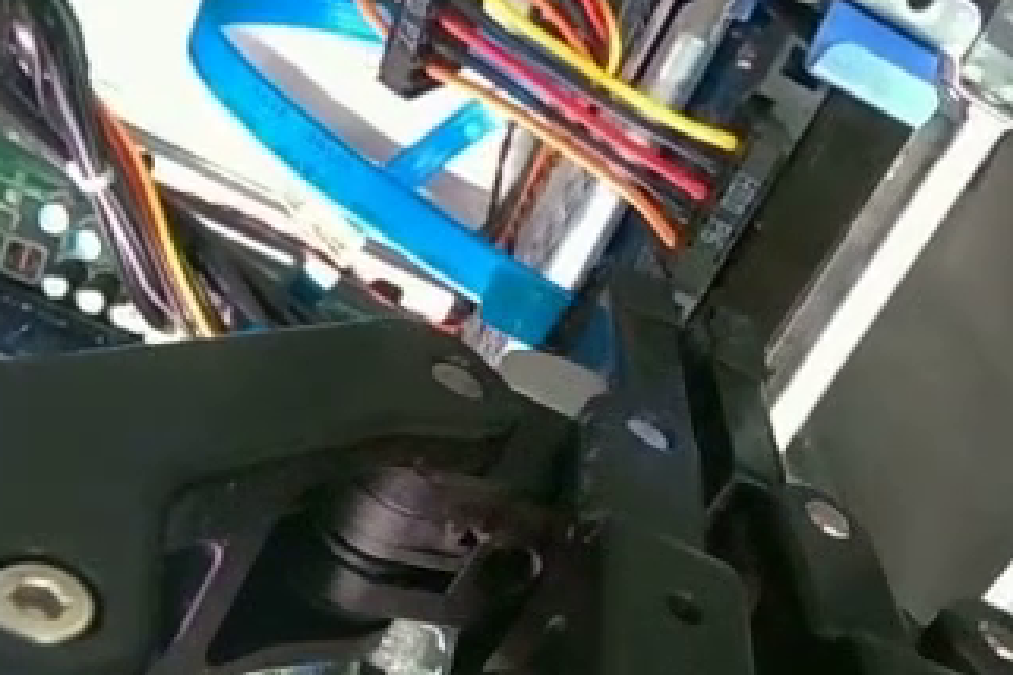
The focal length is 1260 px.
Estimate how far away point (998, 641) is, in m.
0.119
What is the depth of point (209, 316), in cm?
27.3
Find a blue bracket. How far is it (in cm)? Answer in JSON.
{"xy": [869, 52], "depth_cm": 15.3}
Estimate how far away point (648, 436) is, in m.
0.122
